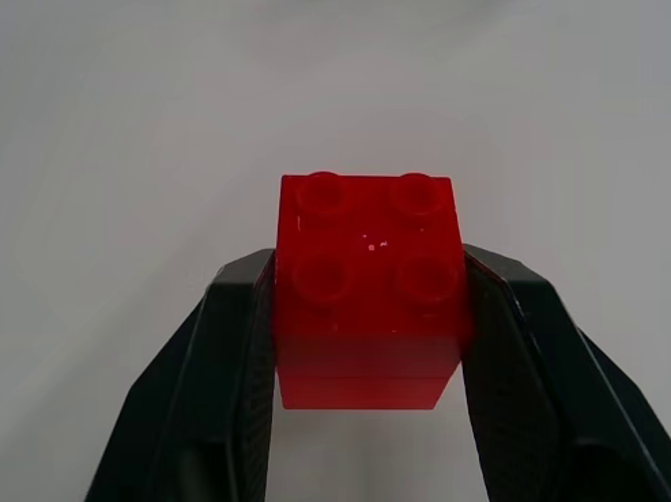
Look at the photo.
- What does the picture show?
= A red studded block is held between two dark gripper fingers above a plain grey surface.
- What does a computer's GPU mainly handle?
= Graphics and parallel computation
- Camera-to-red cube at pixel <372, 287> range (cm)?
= 8.5
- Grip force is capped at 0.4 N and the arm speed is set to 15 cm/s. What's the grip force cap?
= The grip force is capped at 0.4 N.
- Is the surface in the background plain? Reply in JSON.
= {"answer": "yes"}
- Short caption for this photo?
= Red toy brick between black gripper fingers
